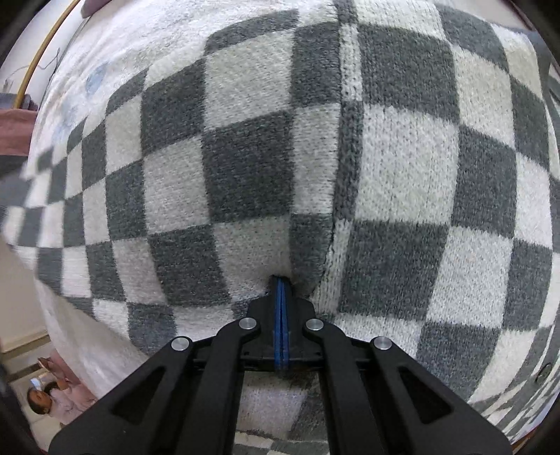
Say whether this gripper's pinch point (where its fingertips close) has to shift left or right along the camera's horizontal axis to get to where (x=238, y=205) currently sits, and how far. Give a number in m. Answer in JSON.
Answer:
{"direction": "left", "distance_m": 0.023}

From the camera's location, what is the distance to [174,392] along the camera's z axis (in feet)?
0.148

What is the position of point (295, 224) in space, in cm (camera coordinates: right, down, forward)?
(0.7, -0.2, 10.3)

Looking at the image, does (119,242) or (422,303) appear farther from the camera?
(119,242)

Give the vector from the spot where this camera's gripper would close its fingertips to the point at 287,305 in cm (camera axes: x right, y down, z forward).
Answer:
(0.2, -0.1, -3.7)

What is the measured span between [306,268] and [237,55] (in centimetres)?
13.0

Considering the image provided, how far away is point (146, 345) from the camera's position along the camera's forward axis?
14.4 centimetres

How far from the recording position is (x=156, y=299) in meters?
0.129

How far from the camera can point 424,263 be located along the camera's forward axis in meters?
0.093

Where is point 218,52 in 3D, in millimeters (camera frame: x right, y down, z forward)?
(-40, -111, 99)

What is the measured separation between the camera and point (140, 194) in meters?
0.120

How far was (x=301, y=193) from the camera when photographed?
100 millimetres

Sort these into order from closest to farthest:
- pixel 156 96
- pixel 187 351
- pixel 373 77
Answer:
pixel 187 351 < pixel 373 77 < pixel 156 96

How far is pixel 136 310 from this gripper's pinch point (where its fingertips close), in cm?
12.4

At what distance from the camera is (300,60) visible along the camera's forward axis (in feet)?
0.298

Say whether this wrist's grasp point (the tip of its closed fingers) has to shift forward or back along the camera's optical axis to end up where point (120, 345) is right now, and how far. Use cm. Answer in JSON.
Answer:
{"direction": "forward", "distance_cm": 2.7}

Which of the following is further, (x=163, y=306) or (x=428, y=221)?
(x=163, y=306)

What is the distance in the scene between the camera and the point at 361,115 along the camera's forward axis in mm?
89

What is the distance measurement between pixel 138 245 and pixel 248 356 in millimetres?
111

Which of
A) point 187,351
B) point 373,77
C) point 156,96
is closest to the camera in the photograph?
point 187,351

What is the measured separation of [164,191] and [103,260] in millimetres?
100

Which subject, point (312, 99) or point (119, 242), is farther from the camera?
point (119, 242)

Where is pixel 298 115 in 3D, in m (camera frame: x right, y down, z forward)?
(0.008, -0.055, 0.096)

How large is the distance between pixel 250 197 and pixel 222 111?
0.052 meters

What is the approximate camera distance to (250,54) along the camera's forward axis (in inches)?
3.74

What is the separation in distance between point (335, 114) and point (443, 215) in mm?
75

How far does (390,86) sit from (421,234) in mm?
78
